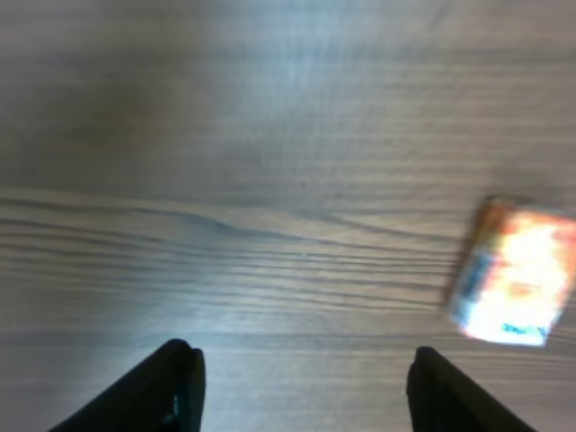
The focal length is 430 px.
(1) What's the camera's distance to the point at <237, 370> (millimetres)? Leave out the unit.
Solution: 241
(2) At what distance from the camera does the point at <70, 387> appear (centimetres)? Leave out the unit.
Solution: 22.8
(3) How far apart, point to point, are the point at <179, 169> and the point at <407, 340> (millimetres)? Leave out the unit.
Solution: 164
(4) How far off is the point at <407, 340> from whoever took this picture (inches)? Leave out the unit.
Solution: 10.0
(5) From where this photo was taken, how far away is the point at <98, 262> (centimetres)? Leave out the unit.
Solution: 20.6
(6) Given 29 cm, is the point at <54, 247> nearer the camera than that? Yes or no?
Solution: Yes
